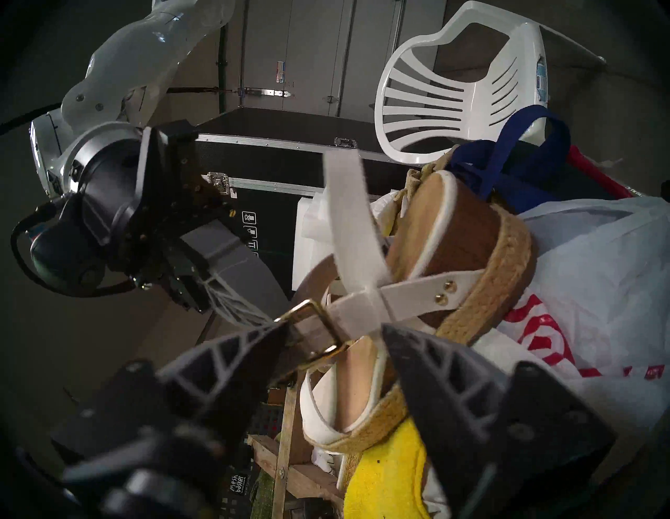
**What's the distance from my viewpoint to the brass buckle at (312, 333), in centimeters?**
11.7 centimeters

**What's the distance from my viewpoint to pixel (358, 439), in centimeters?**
16.5 centimeters

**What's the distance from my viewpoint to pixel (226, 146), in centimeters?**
107.5 centimeters

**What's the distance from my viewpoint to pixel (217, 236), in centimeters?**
13.5 centimeters

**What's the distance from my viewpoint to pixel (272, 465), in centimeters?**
36.3 centimeters

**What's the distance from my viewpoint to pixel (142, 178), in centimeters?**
11.2 centimeters

